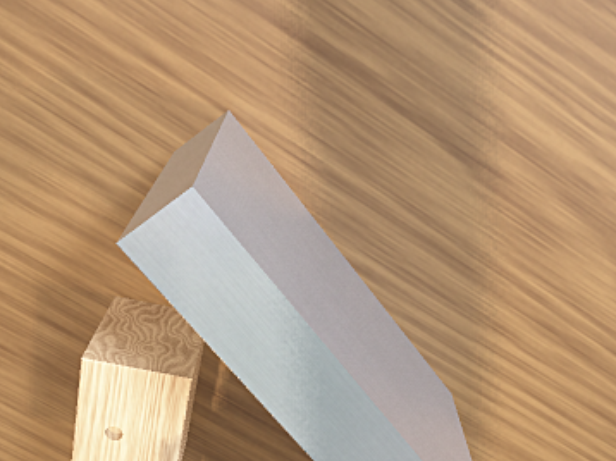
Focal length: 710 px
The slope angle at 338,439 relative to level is 0°.
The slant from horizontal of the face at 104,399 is 0°.
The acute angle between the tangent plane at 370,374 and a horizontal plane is 90°.
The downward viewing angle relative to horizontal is 68°.
